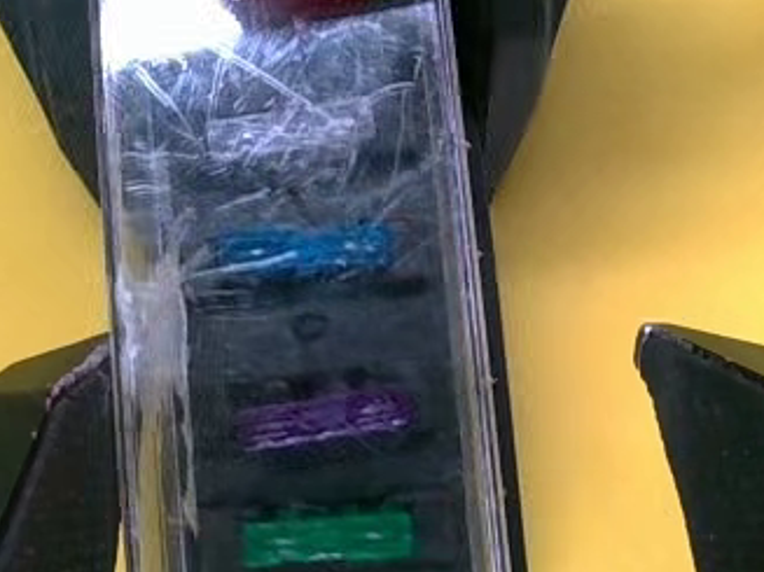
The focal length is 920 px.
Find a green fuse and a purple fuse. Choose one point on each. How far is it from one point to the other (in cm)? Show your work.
Green fuse: at (351, 538), depth ≈ 10.1 cm
Purple fuse: at (358, 412), depth ≈ 10.3 cm
Gap in the image plane ≈ 1.4 cm
Depth gap = 10.3 - 10.1 = 0.2 cm
Total distance = sqrt(gap in the image plane^2 + depth gap^2) = sqrt(1.4^2 + 0.2^2) = 1.4 cm
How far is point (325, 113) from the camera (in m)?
0.101
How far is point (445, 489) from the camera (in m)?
0.102
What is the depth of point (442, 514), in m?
0.101
